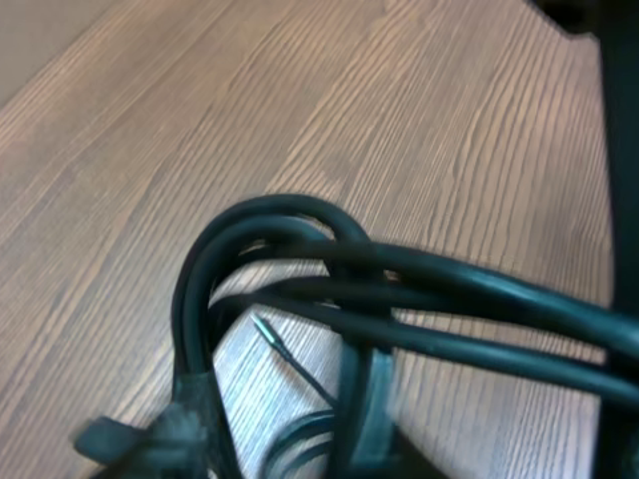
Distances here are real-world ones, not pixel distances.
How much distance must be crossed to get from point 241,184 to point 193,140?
87 mm

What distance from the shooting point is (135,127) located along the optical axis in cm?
49.3

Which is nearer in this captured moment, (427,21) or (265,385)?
(265,385)

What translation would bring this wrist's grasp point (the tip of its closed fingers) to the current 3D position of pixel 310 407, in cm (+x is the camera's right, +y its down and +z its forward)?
(0.2, 9.9, 24.7)

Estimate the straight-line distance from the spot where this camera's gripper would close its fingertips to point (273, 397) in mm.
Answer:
269

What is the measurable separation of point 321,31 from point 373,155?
21.8cm

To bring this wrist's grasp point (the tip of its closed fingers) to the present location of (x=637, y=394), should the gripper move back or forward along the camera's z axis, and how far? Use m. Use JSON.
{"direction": "back", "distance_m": 0.035}

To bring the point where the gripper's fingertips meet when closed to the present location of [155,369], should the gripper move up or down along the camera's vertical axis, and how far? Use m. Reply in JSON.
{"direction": "down", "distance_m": 0.076}

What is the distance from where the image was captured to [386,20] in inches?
22.66

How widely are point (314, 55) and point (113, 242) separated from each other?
0.335 meters

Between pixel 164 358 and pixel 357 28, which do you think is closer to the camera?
pixel 164 358

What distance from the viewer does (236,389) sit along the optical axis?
0.348 metres

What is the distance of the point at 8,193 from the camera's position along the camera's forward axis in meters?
0.449

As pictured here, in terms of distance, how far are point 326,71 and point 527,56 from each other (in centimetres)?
23.9

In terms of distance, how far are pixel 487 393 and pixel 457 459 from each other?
5.6cm

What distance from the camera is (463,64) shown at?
1.742 ft

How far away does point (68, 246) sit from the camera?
415mm

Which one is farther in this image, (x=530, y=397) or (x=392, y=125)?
(x=392, y=125)

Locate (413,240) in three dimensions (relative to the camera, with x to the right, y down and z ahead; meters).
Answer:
(0.086, 0.001, 0.414)

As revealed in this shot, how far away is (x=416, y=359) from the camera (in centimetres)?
36.1

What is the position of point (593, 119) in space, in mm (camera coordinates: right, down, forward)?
(290, -129, 485)

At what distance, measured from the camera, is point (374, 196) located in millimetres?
440

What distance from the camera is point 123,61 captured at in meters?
0.552

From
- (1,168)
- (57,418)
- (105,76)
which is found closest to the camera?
(57,418)

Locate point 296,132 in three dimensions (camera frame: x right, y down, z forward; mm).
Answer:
(-27, -120, 483)

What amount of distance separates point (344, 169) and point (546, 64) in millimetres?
282

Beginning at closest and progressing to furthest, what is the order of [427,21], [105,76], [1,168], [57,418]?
[57,418] < [1,168] < [105,76] < [427,21]
